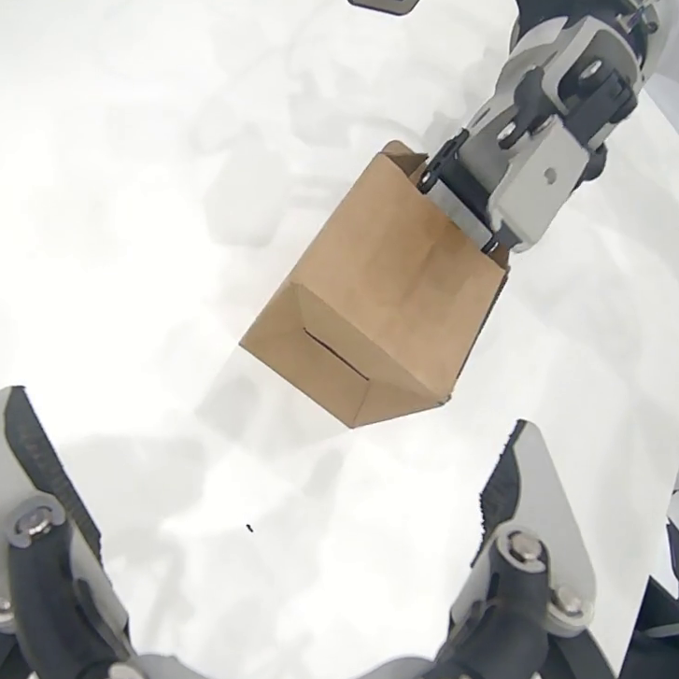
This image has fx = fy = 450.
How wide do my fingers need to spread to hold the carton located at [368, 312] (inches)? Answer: 3.2 in.
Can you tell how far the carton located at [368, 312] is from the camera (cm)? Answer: 17.7 cm.
